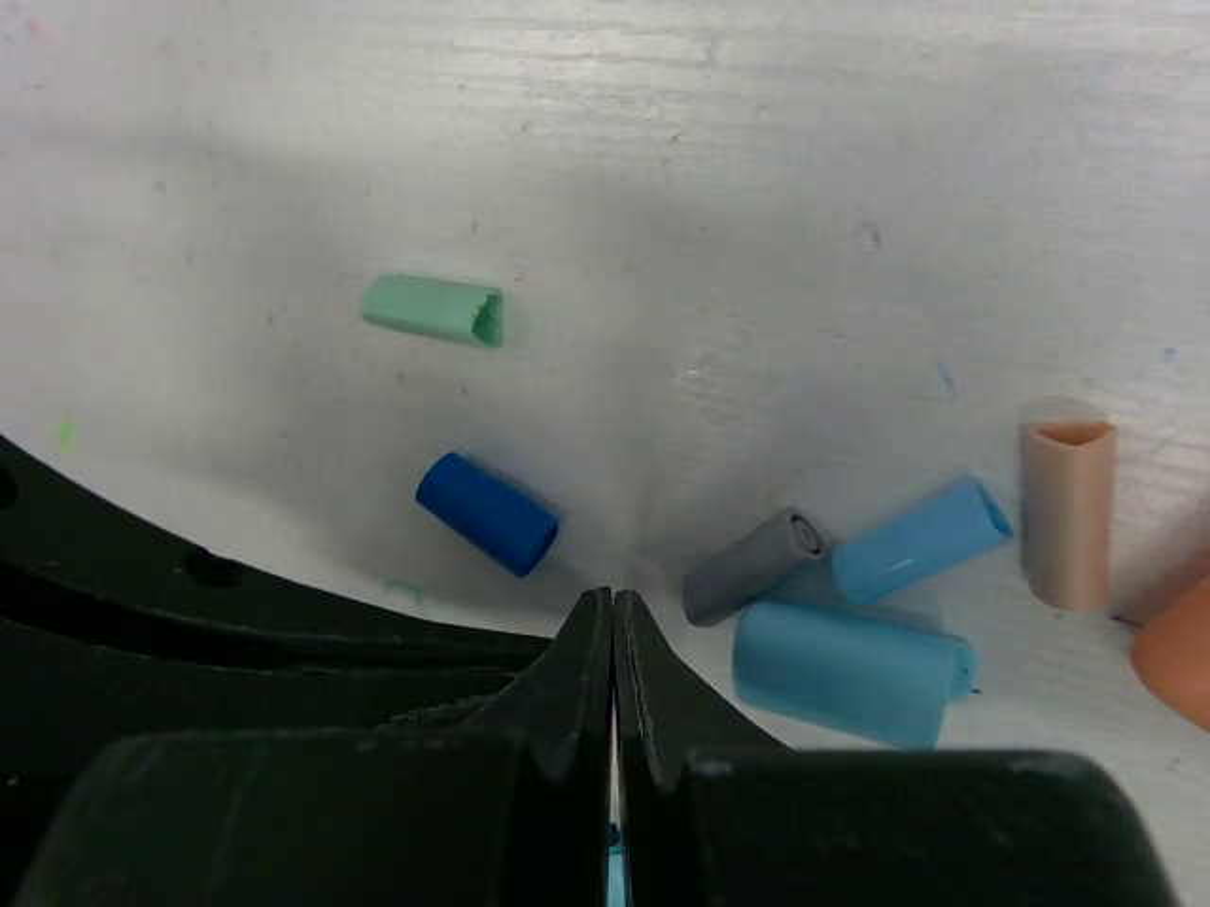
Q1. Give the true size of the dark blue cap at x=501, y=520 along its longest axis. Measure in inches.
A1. I'd put the dark blue cap at x=501, y=520 at 1.3 in.

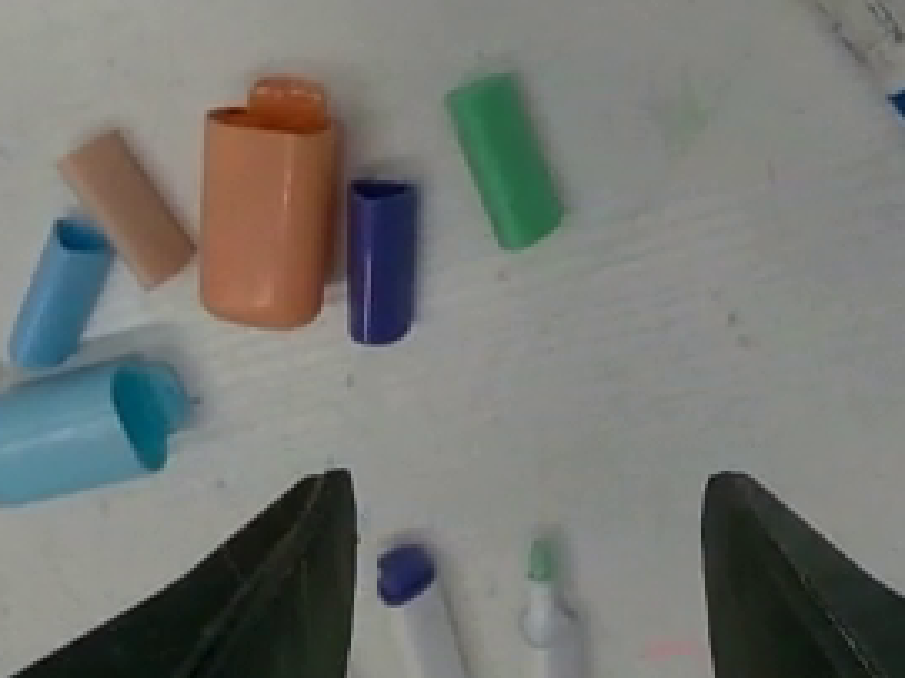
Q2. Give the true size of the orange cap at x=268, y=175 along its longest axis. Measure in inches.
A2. I'd put the orange cap at x=268, y=175 at 1.8 in.

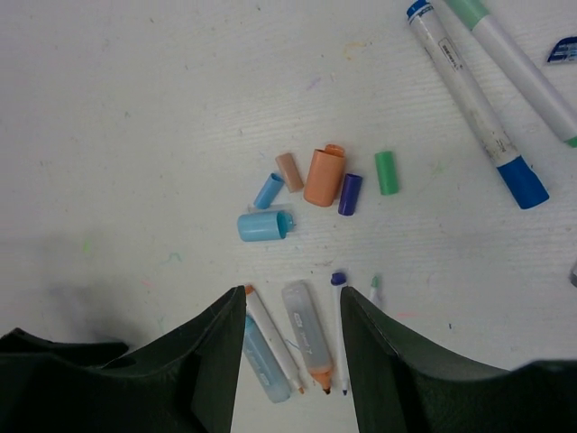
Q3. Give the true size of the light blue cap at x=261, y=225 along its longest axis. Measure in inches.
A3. I'd put the light blue cap at x=261, y=225 at 1.8 in.

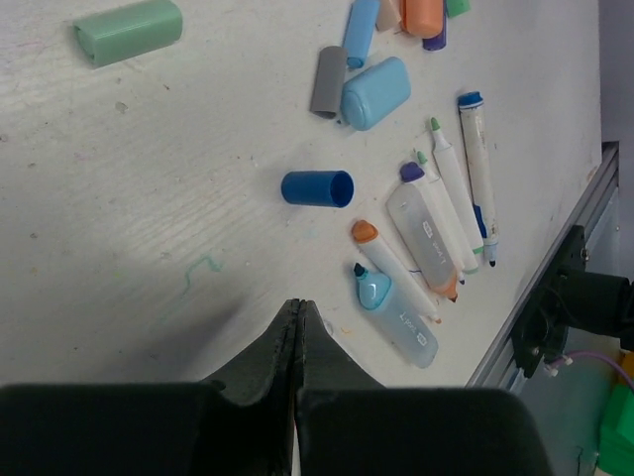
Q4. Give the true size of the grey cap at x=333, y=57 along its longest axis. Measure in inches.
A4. I'd put the grey cap at x=333, y=57 at 1.3 in.

